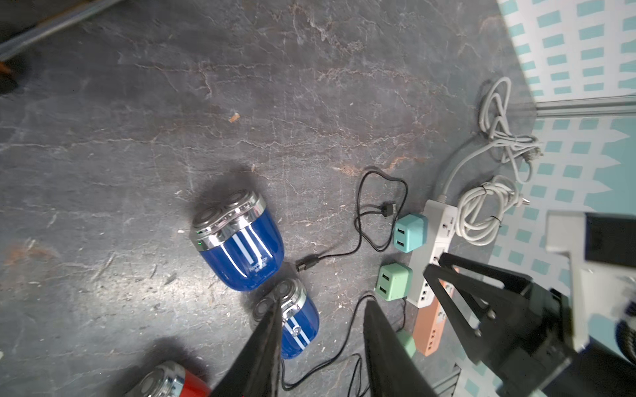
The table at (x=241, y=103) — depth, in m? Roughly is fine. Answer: 0.17 meters.
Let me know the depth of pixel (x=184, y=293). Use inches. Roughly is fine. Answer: 7 inches.
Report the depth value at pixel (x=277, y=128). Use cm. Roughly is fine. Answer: 19 centimeters.
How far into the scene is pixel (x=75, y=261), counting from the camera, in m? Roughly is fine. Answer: 0.14 meters.
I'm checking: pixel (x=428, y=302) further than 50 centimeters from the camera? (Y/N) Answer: N.
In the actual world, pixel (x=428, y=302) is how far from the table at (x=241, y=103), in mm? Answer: 385 millimeters.
